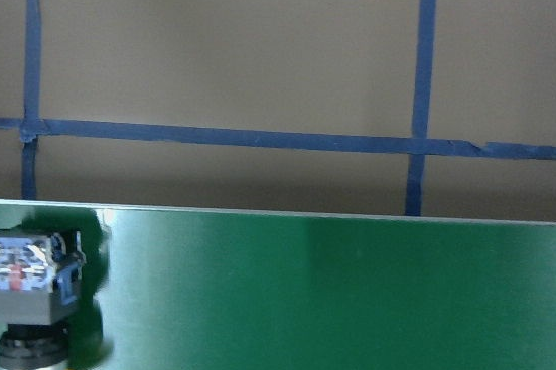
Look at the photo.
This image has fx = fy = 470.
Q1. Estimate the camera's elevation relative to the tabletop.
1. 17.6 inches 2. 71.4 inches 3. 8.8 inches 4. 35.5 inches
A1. 3.

